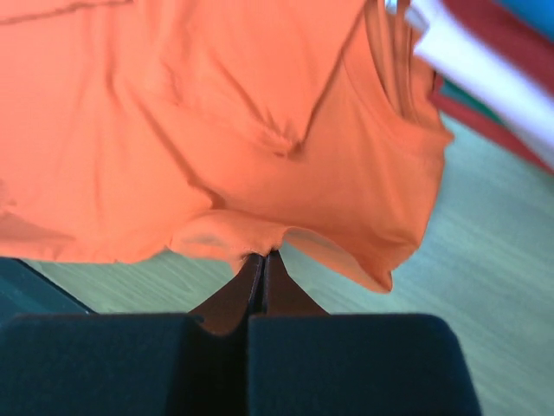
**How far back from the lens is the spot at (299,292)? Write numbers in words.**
Nine centimetres.

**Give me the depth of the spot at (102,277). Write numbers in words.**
Thirty-nine centimetres.

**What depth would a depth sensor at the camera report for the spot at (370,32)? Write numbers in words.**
Twenty-three centimetres.

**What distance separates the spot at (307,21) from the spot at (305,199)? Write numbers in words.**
Thirteen centimetres.

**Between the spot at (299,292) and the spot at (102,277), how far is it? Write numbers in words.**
Thirty-seven centimetres.

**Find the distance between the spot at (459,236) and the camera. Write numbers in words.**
Twenty-six centimetres.

